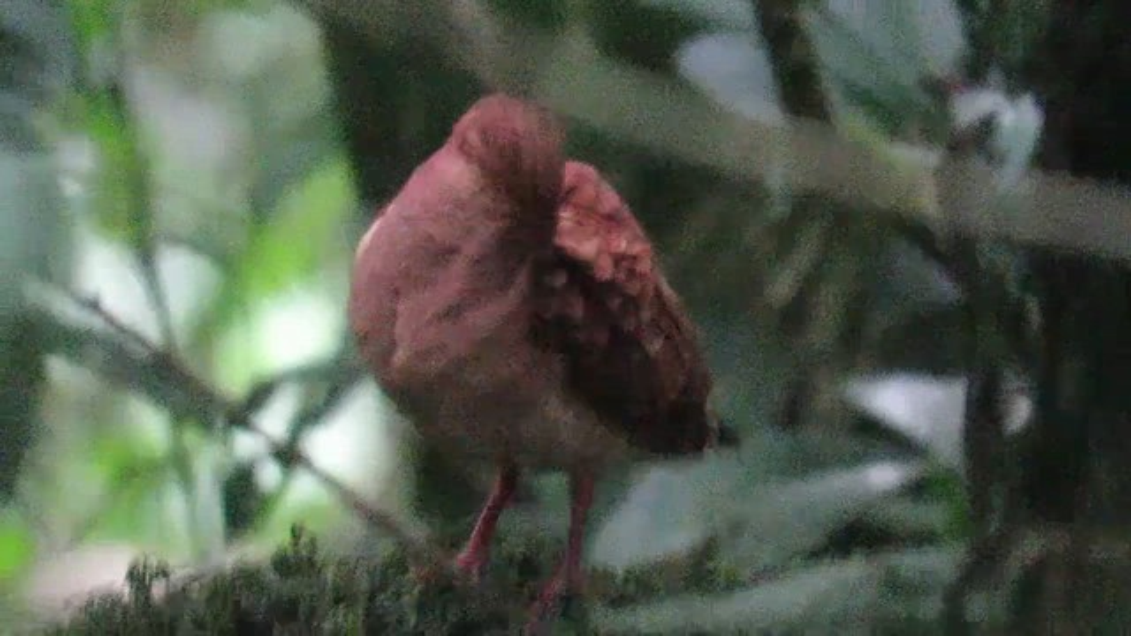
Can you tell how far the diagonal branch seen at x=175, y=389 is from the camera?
827 millimetres, roughly.

